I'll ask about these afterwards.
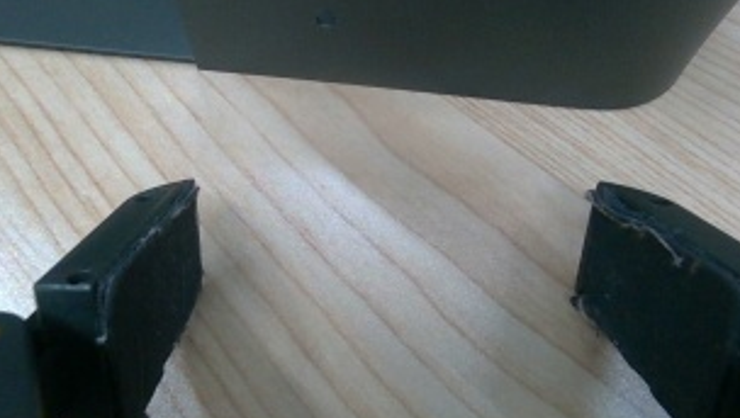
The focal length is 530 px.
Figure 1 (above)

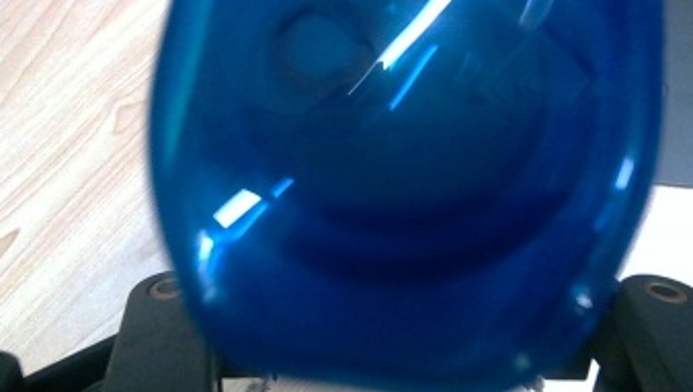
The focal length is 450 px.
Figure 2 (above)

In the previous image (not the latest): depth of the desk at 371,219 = 0.111 m
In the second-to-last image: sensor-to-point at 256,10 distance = 0.108 m
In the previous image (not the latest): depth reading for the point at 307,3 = 0.105 m
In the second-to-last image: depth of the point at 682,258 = 0.069 m
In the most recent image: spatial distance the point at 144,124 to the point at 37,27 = 0.086 m
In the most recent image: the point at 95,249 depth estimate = 0.201 m
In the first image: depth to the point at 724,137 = 0.124 m
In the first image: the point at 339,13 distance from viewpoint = 0.107 m
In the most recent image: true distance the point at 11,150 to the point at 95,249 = 0.070 m
